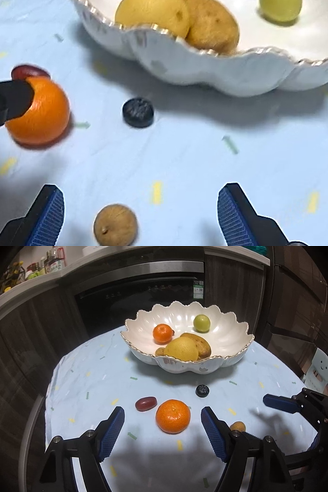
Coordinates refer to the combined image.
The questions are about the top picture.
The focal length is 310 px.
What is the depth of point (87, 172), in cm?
18.0
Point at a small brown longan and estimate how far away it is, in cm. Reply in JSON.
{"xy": [115, 226], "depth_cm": 13.9}
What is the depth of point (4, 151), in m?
0.189
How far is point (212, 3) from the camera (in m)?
0.244
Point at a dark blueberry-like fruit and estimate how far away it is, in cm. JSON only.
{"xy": [138, 112], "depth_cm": 20.4}
